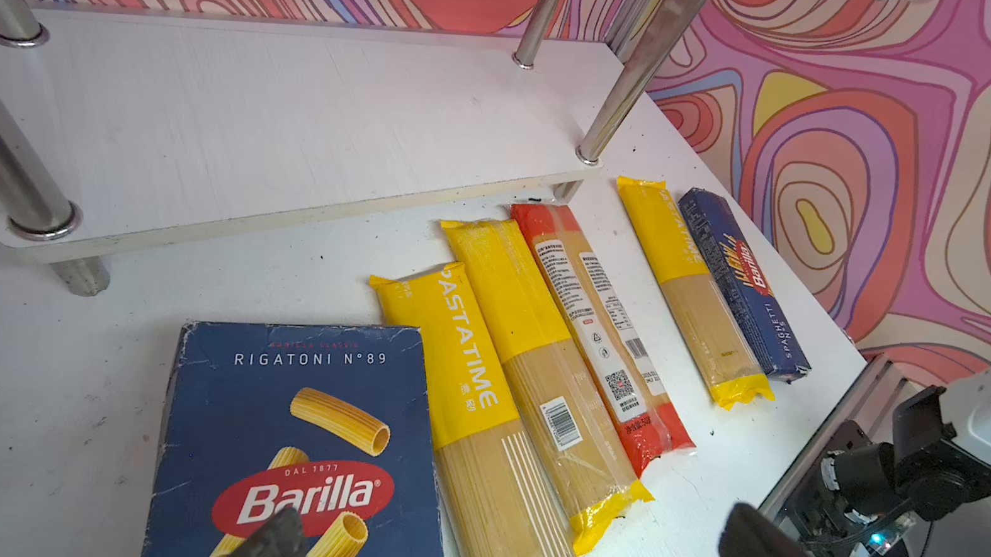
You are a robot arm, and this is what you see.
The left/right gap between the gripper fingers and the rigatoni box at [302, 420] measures 120 millimeters left.
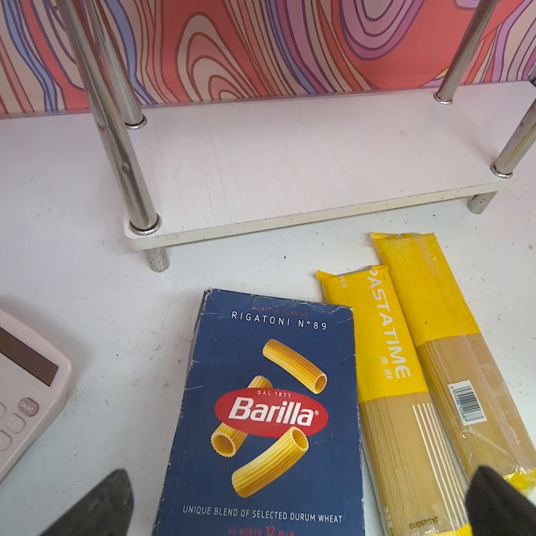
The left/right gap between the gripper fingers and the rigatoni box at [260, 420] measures 26 millimeters left.
